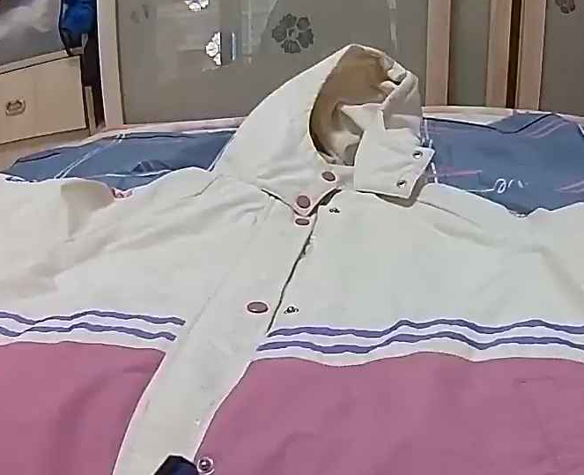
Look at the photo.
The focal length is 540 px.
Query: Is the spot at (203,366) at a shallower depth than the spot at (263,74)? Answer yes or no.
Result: Yes.
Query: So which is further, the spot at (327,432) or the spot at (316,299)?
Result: spot at (316,299)
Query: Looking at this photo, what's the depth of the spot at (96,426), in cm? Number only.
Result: 26.1
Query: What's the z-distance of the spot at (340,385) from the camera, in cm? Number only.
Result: 27.9
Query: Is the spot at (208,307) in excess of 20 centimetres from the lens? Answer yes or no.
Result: Yes.
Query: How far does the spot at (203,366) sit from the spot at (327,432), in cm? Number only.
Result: 9.8
